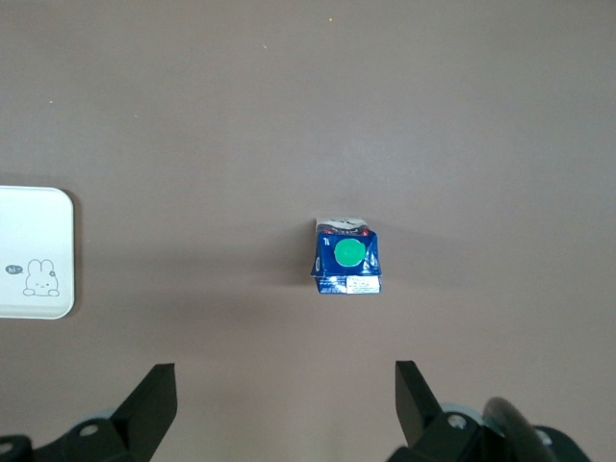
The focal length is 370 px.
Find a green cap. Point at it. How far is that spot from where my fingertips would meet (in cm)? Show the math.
Where the fingertips would meet: at (285, 368), depth ≈ 16.4 cm
Green cap: at (349, 252), depth ≈ 43.2 cm
Ahead = object depth - fingertip depth = 43.2 - 16.4 = 26.8 cm
Right of the fingertips ≈ 5.6 cm
Down from the fingertips ≈ -3.6 cm
Straight-line distance = √(ahead² + right² + down²) = √(26.8² + 5.6² + (-3.6)²) = 27.6 cm
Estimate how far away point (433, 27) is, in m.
0.601
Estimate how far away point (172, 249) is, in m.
0.623
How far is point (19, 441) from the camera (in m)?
0.102
